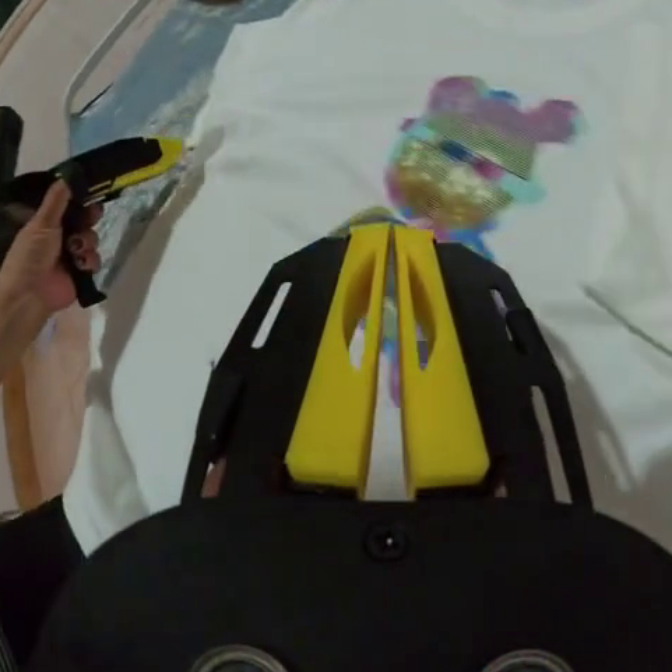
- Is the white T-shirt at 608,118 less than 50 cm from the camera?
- Yes.
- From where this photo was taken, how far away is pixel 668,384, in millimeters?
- 160 mm.
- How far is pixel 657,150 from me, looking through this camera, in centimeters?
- 17.8 cm.
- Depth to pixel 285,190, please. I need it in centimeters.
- 35.7 cm.
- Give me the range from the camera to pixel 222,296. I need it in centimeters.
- 37.3 cm.
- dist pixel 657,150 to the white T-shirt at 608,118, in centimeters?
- 4.4 cm.
